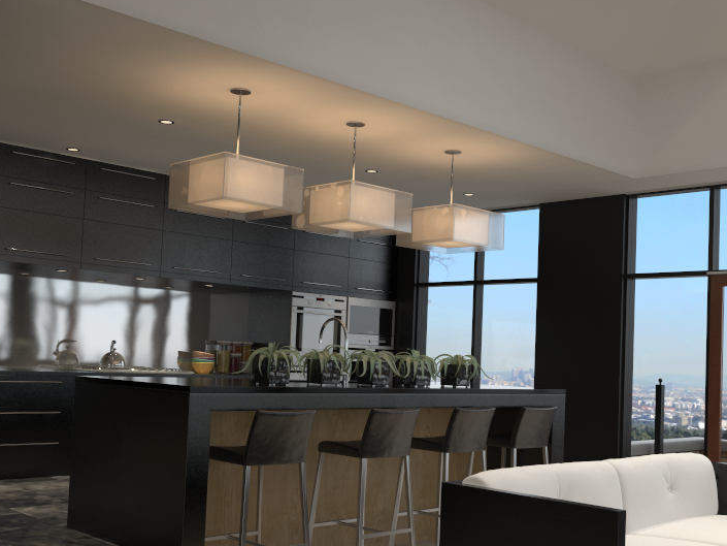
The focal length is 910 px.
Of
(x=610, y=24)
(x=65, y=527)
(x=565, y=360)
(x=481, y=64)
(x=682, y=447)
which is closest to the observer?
(x=65, y=527)

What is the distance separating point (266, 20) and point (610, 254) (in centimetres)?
425

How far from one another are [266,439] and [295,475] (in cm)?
103

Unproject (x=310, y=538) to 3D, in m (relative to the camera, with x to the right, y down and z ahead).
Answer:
(-0.30, 1.54, 5.22)

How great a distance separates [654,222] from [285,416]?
4.43 meters

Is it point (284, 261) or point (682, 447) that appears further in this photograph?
point (284, 261)

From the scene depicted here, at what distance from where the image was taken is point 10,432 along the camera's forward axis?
22.4ft

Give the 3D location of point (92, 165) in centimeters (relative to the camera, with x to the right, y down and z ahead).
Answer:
(-217, -86, 738)

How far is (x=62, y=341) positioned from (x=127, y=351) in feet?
2.04

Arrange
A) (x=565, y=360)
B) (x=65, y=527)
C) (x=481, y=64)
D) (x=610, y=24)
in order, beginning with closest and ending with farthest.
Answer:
(x=65, y=527), (x=481, y=64), (x=610, y=24), (x=565, y=360)

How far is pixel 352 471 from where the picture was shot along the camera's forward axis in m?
5.77

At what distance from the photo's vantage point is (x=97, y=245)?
24.2 ft

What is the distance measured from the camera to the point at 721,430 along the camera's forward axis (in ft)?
23.0

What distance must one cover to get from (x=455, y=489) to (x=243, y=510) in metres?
1.30

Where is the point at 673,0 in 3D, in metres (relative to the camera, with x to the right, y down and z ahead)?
(2.13, -1.86, 6.28)

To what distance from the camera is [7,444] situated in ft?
22.3

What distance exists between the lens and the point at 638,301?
25.4ft

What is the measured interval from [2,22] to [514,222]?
5.49 meters

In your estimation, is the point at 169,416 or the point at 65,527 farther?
the point at 65,527

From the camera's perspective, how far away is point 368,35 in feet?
17.2

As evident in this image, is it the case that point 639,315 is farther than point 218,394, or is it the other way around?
point 639,315

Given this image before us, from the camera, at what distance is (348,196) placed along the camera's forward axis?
5.48m

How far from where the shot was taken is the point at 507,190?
792cm
